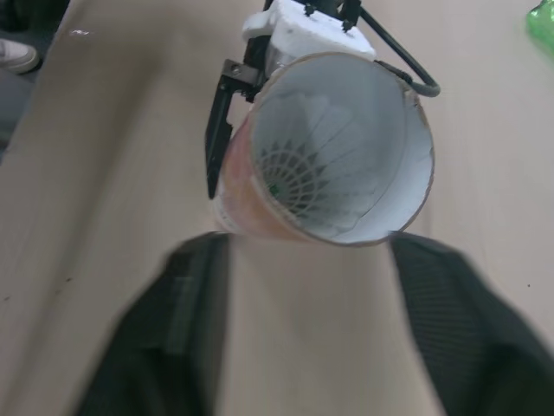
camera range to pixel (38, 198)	20.2 cm.
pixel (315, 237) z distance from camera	10.2 cm.
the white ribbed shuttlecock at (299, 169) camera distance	18.2 cm.
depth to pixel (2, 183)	19.8 cm.
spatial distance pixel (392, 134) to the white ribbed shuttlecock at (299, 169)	5.8 cm.
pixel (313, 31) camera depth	15.0 cm.
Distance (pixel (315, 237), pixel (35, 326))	17.0 cm.
